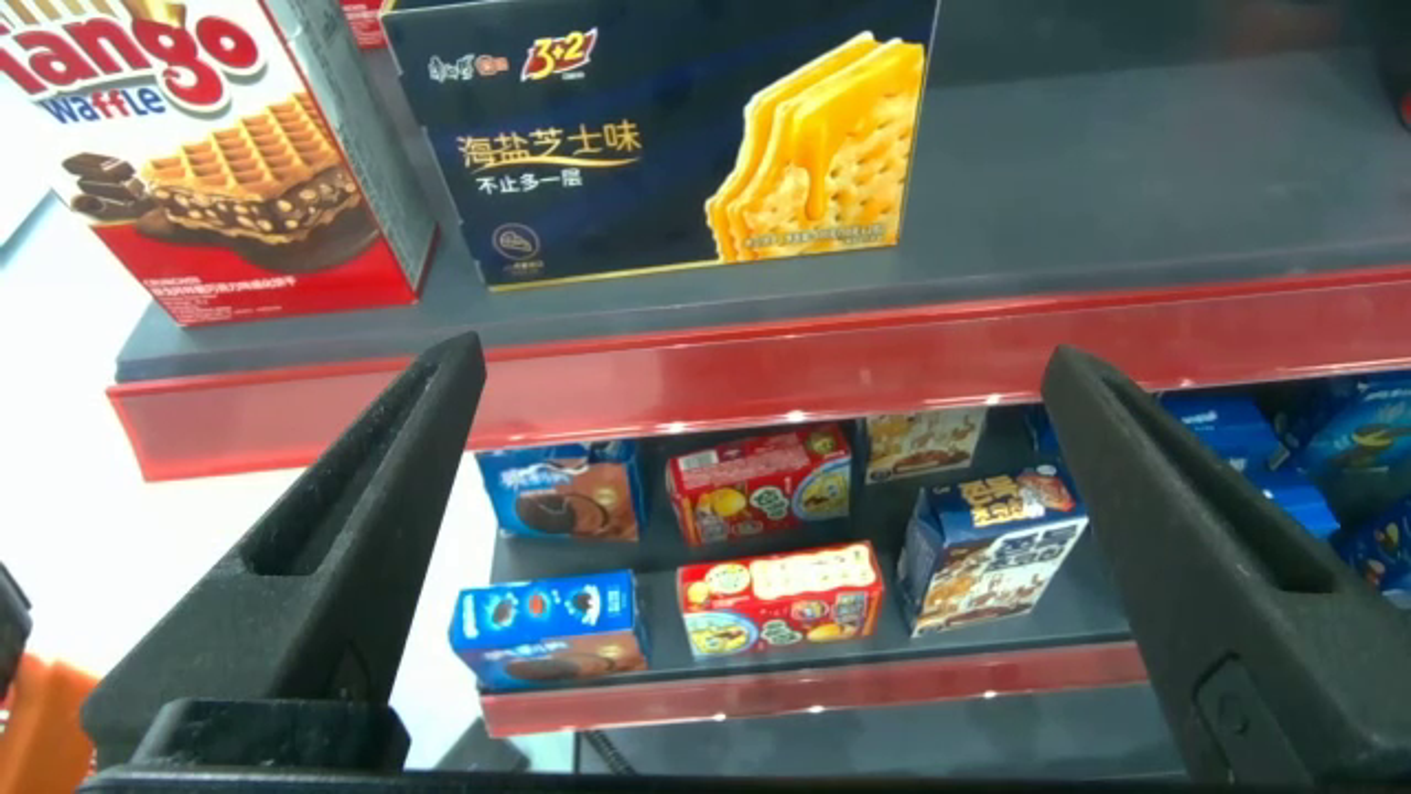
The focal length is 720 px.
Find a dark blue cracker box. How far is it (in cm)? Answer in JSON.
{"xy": [662, 133], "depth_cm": 22.3}
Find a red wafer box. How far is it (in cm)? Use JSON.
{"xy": [219, 153], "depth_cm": 21.0}
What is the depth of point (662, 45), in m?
0.203
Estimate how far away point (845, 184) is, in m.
0.239
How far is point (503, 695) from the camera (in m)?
0.540
